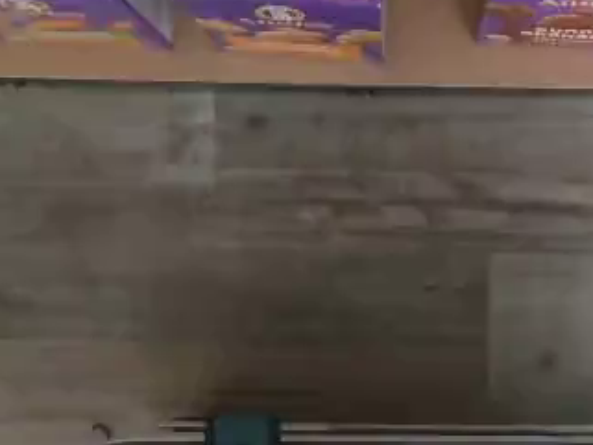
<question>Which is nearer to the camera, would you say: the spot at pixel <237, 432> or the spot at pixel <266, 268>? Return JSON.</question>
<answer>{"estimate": "spot at pixel <237, 432>"}</answer>
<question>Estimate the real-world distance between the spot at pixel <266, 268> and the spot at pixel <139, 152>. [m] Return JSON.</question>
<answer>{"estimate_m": 0.156}</answer>
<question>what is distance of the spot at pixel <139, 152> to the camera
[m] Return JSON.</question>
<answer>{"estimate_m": 1.021}</answer>
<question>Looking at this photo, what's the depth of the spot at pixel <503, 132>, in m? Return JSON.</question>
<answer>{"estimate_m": 0.990}</answer>
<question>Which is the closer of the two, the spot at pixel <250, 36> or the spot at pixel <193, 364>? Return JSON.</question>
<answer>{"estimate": "spot at pixel <250, 36>"}</answer>
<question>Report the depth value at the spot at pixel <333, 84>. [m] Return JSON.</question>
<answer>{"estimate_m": 0.938}</answer>
